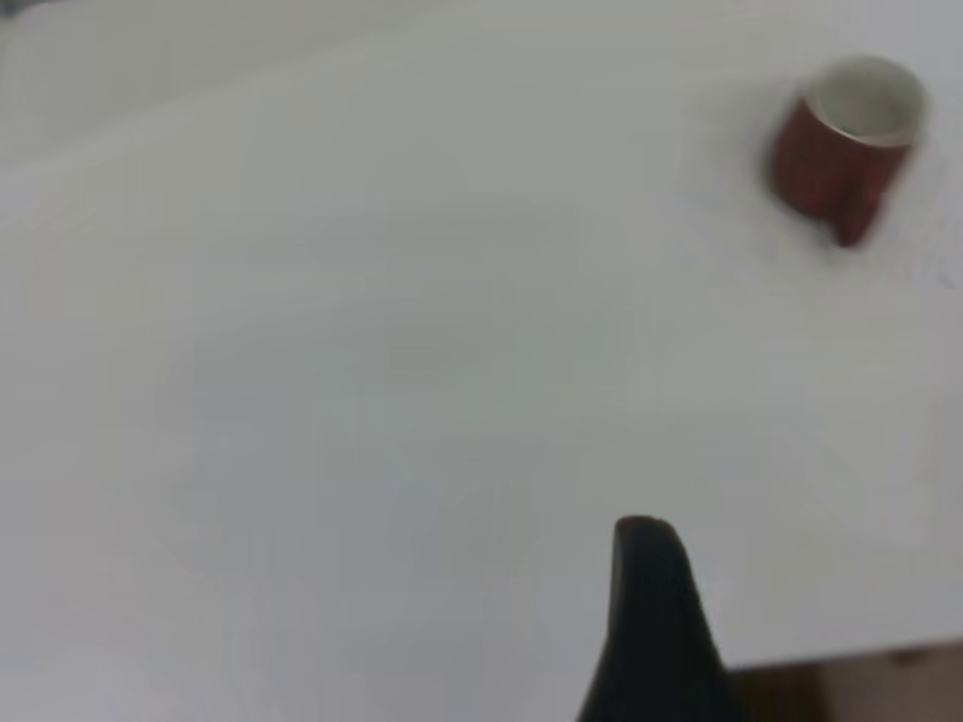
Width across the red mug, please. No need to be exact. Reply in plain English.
7 centimetres wide.
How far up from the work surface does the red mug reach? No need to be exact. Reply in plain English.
It's 11 centimetres tall.
